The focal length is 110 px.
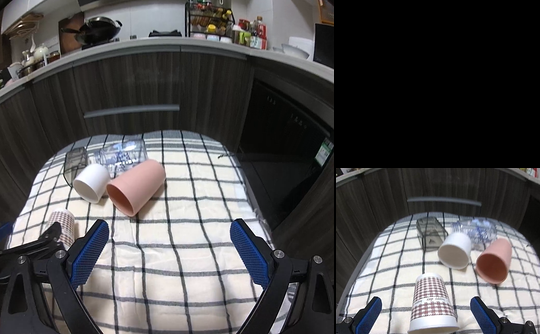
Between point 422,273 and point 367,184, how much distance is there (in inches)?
37.35

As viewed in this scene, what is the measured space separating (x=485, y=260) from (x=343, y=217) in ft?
2.864

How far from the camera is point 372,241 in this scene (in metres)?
0.936

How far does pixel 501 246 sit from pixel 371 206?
106.7 centimetres

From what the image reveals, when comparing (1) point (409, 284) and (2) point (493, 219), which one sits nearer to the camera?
(1) point (409, 284)

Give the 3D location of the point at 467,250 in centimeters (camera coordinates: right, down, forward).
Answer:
(5.8, -0.2, 20.5)

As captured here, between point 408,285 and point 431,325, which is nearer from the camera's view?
point 431,325

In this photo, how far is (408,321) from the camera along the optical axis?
0.506 ft

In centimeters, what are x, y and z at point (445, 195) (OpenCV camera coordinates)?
(6.9, -42.2, 74.1)

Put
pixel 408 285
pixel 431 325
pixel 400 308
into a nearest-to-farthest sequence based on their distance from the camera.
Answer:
pixel 431 325 → pixel 400 308 → pixel 408 285

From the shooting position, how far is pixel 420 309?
11.8cm

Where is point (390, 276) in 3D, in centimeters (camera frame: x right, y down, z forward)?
(-10.6, 5.5, 22.0)

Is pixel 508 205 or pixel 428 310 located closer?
pixel 428 310

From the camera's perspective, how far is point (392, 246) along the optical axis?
0.292 meters

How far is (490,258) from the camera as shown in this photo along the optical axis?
209 millimetres

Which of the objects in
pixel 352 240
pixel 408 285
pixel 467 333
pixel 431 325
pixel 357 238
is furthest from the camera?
pixel 357 238

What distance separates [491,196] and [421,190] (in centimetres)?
52.4

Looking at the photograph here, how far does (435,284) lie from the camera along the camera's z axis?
153 mm

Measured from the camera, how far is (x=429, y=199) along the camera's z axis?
768 mm

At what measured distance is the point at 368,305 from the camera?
0.073 meters

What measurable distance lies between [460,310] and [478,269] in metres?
0.097

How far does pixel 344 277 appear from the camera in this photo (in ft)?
1.848

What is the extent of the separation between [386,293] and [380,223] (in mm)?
986
